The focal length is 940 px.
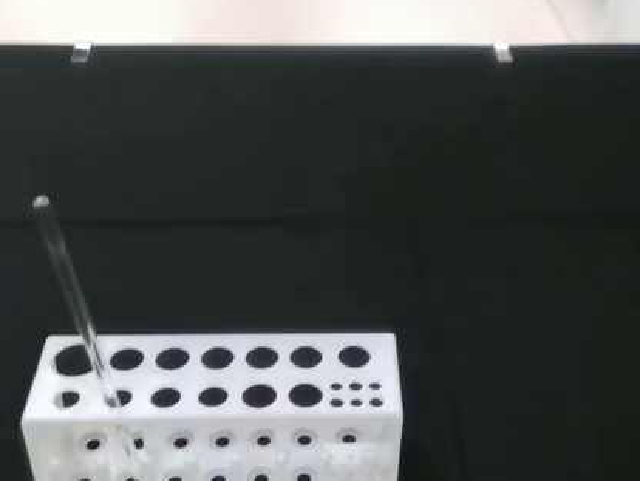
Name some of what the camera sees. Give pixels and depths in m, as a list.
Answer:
- rack (217, 447): 0.619 m
- rod (76, 303): 0.535 m

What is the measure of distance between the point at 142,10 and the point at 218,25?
23.8 cm

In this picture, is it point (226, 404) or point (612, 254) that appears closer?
point (226, 404)

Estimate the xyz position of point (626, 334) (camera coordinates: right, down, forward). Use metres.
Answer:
(0.251, 0.077, 0.768)

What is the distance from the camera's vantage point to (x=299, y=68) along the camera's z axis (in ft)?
3.598

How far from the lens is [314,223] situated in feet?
2.862

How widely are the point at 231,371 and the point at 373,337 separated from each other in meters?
0.098

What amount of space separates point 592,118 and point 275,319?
468 mm

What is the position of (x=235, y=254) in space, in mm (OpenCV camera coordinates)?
(-74, 12, 836)

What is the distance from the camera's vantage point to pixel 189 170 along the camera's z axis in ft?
3.062

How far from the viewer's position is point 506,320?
77.8 centimetres

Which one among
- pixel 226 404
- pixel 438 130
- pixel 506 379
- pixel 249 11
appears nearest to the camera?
pixel 226 404

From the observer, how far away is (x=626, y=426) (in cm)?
69.5

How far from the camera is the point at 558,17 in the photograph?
2.881 m

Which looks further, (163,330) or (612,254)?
(612,254)

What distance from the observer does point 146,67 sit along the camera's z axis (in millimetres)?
1090

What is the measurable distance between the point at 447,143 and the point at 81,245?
0.384 m

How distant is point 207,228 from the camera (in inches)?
34.00
